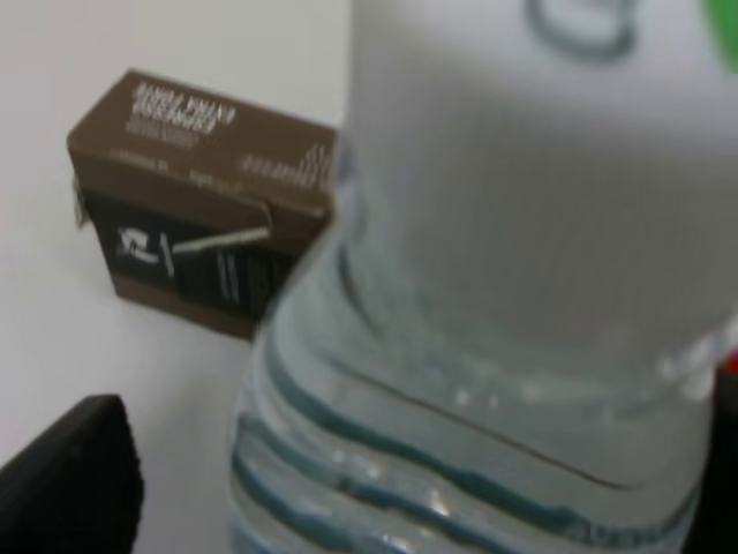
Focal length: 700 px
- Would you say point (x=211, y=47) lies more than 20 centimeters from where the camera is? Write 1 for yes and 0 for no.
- 1
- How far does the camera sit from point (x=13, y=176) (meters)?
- I'd estimate 0.272 meters.
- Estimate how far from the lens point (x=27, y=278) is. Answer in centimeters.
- The depth is 24.2 centimeters.
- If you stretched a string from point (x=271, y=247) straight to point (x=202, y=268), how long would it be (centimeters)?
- Estimated: 3.0 centimeters.
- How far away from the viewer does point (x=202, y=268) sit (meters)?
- Maybe 0.213 meters.
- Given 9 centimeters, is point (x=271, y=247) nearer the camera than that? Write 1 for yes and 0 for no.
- 0
